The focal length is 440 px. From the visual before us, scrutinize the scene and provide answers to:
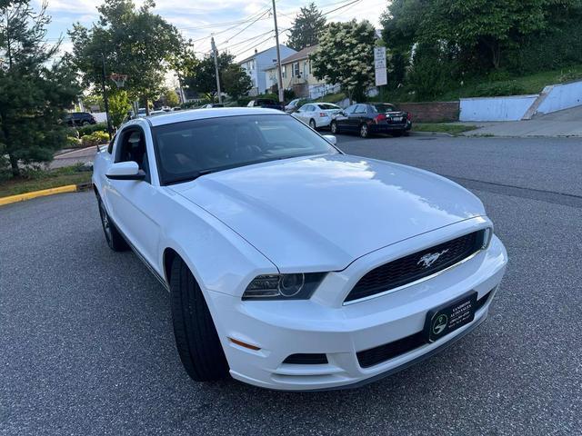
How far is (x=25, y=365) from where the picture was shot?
3004mm

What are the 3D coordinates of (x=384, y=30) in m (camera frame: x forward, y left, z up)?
(26.42, -5.63, 11.35)

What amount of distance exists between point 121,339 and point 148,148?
4.91 ft

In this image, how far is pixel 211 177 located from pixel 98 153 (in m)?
3.26

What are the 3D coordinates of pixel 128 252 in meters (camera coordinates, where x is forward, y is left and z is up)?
(5.18, 1.92, -0.41)

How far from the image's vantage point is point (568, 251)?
14.2 ft

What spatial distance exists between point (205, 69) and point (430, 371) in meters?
62.3

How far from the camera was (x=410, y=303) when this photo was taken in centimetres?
211

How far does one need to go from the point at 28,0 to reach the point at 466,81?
2020 cm

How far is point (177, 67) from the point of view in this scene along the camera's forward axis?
35000 millimetres

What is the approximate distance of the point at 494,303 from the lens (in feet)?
11.0

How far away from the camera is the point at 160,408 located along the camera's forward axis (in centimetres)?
247

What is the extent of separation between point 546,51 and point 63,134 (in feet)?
71.5

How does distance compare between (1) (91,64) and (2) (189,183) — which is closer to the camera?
(2) (189,183)

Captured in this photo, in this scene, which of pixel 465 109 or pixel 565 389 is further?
pixel 465 109

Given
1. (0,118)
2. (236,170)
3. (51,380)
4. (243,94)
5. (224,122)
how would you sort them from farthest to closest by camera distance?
1. (243,94)
2. (0,118)
3. (224,122)
4. (236,170)
5. (51,380)

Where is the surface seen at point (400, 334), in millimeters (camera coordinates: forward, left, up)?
(2066, -518, -552)

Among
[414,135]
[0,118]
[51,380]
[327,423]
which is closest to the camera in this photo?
[327,423]

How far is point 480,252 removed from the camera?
258cm

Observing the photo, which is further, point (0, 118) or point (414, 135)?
point (414, 135)

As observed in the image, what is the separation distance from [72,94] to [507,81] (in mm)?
18667

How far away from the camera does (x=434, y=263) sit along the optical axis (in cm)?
230

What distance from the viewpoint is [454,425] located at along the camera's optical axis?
2203mm
